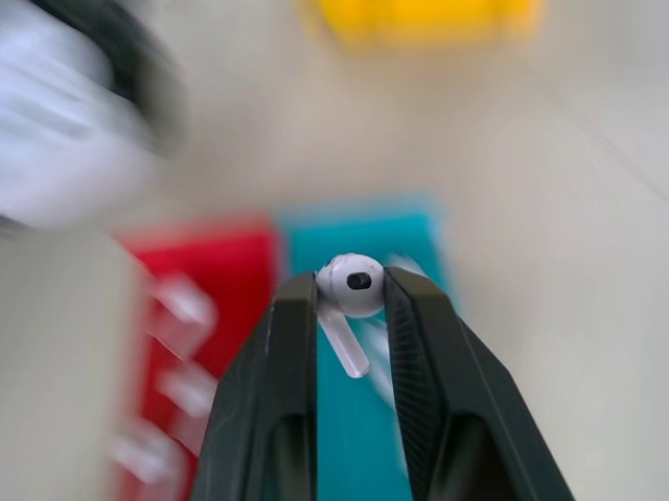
1. what depth is the spot at [375, 30] at
Use millimetres. Say it as you would aloud.
three hundred ten millimetres
2. Which one is farther, camera-wise: the spot at [314, 353] or the spot at [147, 391]?
the spot at [147, 391]
3. How much larger is the depth of the spot at [49, 45] than that of the spot at [431, 363], in millimetres? Say it as you would aloud.
thirty-three millimetres
4. distance from camera to the spot at [279, 332], in millimetres? Say it as you would aloud.
sixty-nine millimetres
5. Estimate the camera's range to the spot at [181, 377]. Use millimetres. Say it as you would aloud.
one hundred ninety-nine millimetres
6. What is the distance between the spot at [375, 30] and the spot at [181, 377], measured point to point, in millimetres? Say it as you would aloud.
two hundred seventy-three millimetres
